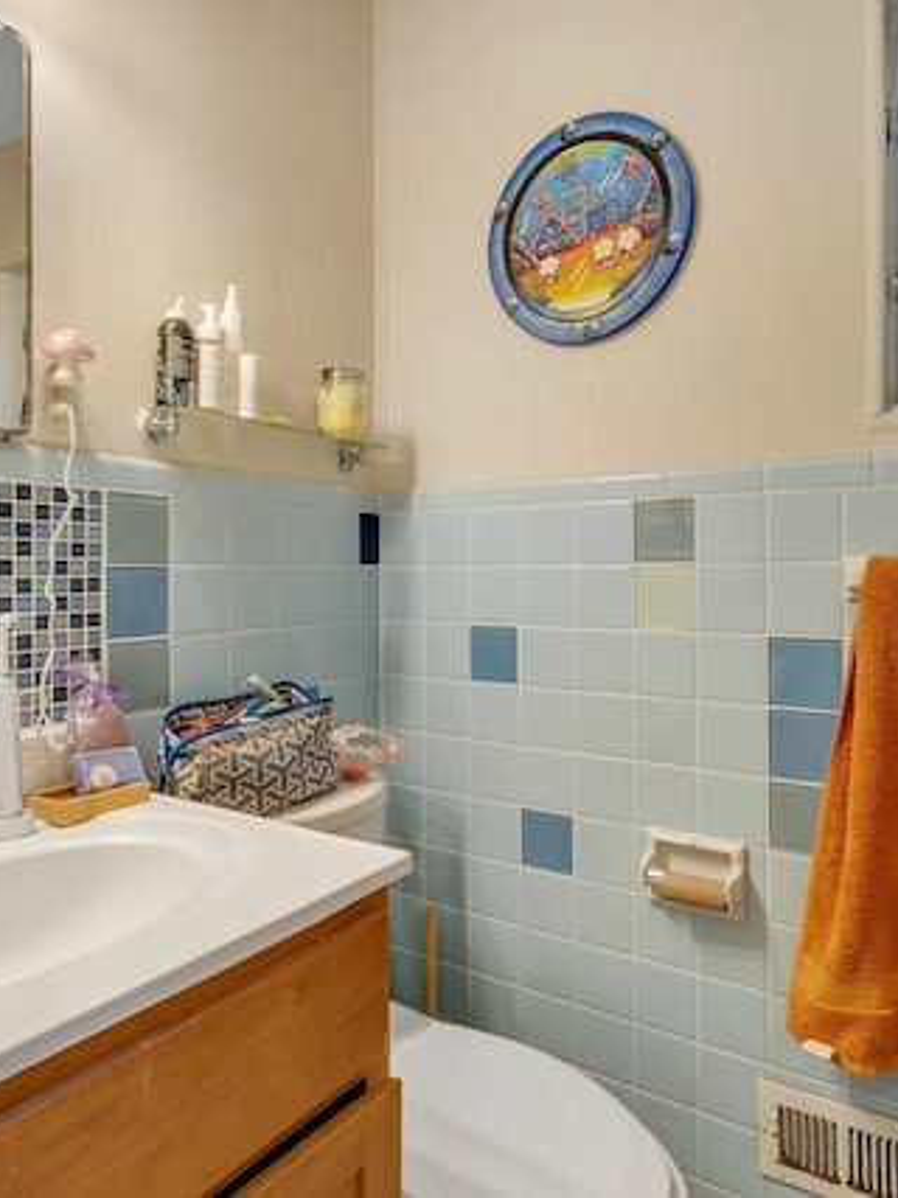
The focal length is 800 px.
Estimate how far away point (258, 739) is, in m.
1.145
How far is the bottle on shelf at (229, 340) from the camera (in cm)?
122.9
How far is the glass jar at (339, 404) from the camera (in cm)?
140.6
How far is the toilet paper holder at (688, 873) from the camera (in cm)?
119.1
